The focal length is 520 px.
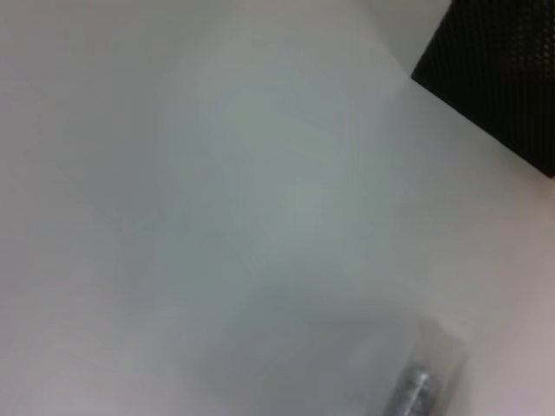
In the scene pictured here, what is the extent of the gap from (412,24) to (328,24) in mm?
36

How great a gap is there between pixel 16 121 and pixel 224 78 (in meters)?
0.086

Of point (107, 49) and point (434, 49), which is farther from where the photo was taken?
point (107, 49)

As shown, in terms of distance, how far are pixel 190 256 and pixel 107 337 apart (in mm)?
43

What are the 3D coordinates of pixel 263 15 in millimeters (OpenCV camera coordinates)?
(-9, -83, 226)

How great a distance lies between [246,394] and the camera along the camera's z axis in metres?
0.197

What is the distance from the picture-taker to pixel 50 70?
0.723 feet

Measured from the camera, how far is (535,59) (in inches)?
6.40

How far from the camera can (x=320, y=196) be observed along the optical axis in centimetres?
21.1

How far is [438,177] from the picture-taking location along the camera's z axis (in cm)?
21.3

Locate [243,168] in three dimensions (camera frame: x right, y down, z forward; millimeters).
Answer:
(-16, -17, 213)

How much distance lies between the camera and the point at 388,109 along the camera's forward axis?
0.717 feet

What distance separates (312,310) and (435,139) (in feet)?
0.283

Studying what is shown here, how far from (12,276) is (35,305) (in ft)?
0.047

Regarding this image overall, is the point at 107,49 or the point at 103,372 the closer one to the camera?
the point at 103,372

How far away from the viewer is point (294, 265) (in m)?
0.206

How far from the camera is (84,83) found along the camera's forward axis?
0.720 feet

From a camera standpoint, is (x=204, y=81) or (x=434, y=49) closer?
(x=434, y=49)

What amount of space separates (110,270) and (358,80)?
0.127 meters

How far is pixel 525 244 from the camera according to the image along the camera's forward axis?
0.209m

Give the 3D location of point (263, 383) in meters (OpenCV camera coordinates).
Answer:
(-0.008, 0.065, 0.197)
